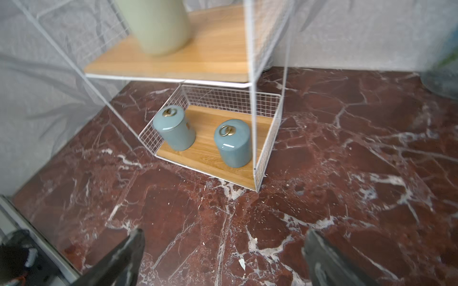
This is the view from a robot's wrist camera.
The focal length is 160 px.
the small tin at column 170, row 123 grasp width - 7.1 cm
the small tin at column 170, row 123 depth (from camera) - 37.2 cm
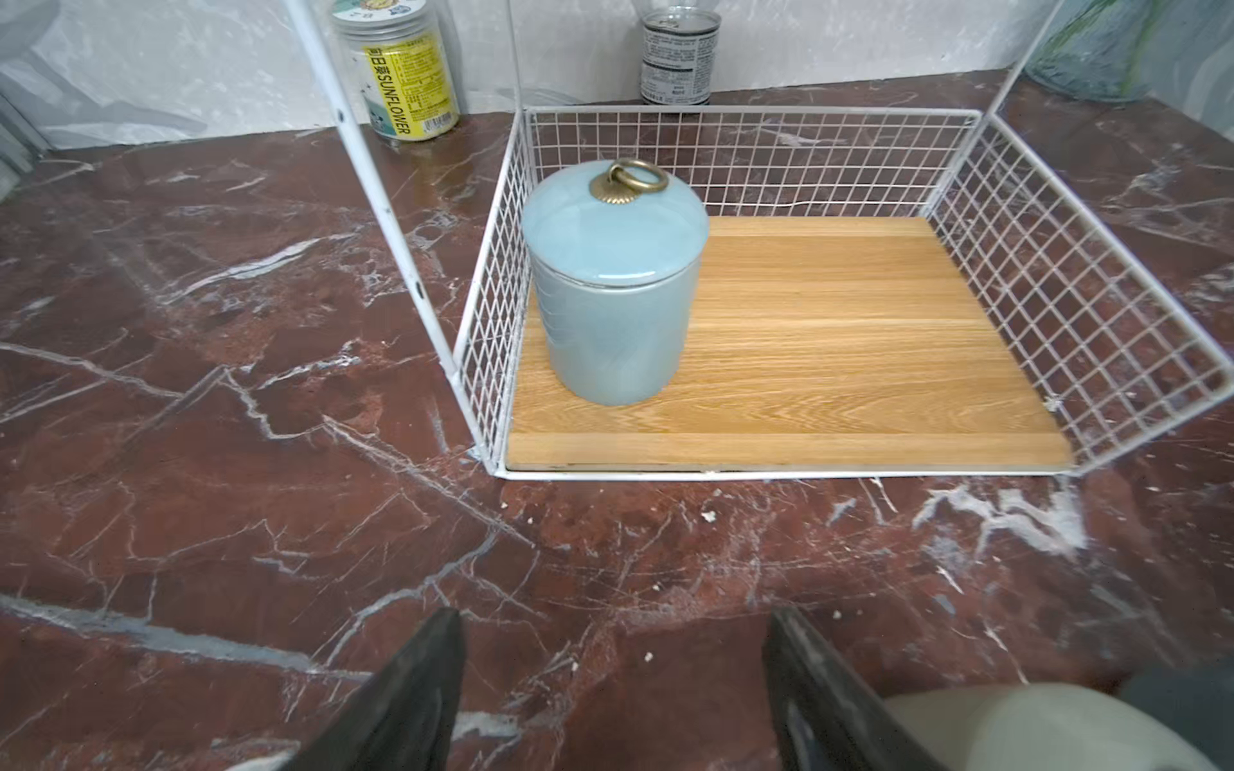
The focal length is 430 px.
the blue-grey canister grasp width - 7.1 cm
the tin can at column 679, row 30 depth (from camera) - 39.3 cm
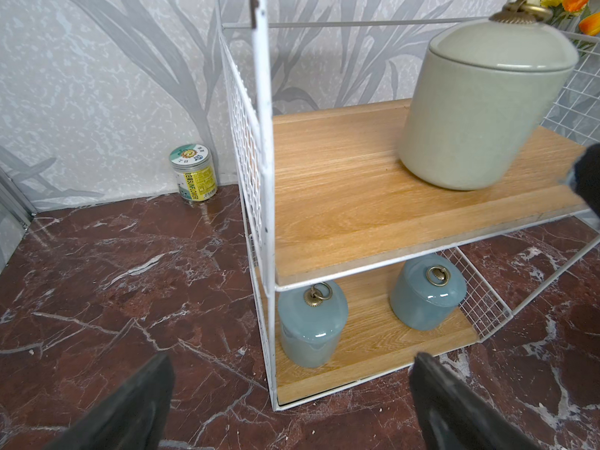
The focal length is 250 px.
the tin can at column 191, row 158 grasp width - 7.9 cm
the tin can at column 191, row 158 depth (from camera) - 50.3 cm
